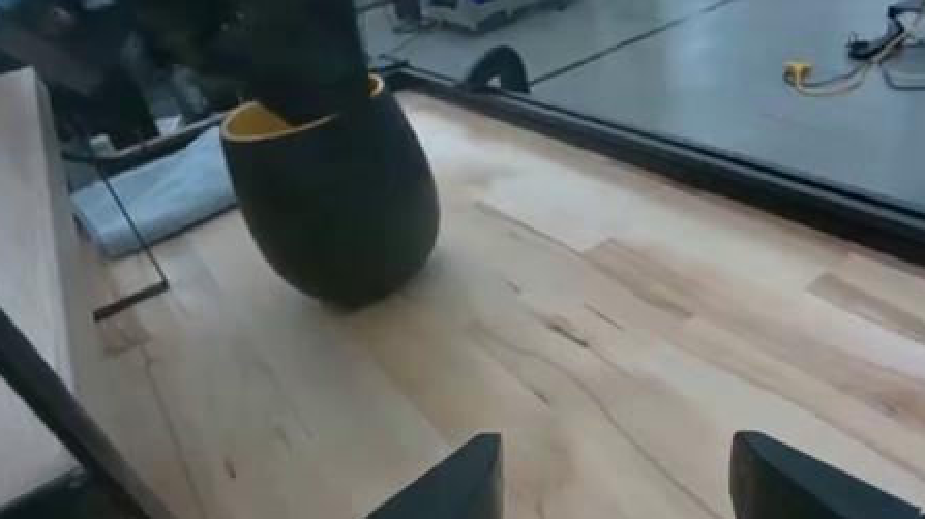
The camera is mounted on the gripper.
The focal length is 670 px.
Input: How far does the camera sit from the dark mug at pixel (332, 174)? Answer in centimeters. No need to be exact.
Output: Approximately 33 cm.
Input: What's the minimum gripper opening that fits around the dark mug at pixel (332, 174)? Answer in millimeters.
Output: Approximately 100 mm.
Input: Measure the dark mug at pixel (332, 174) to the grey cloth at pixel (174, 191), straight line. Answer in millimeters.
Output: Approximately 303 mm.
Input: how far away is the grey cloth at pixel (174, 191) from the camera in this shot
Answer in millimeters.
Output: Approximately 551 mm.
